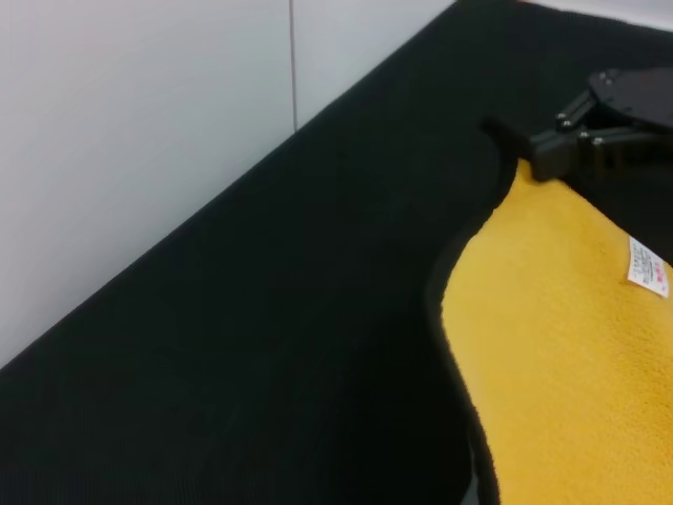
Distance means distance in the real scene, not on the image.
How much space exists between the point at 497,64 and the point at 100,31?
1.452 ft

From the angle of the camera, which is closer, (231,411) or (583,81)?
(231,411)

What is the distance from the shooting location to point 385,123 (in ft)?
1.837

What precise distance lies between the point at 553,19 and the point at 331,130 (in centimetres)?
36.4

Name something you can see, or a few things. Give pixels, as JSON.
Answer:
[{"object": "towel", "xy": [568, 359]}]

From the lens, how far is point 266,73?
46.7 cm

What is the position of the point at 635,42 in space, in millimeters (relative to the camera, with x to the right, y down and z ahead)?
(329, -229, 695)

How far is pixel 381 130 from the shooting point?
550 millimetres

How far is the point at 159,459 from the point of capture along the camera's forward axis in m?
0.306

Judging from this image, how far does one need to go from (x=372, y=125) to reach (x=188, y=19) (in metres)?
0.218

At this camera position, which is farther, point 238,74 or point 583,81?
point 583,81

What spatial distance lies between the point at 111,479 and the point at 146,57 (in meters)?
0.221

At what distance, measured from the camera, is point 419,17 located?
0.684m

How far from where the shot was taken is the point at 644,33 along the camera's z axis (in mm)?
713

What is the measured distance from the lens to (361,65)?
0.602m

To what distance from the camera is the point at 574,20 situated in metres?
0.743

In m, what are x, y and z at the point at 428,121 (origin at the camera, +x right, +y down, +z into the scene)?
(0.087, -0.118, 0.565)

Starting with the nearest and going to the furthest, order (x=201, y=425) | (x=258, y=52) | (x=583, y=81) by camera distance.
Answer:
(x=201, y=425) → (x=258, y=52) → (x=583, y=81)
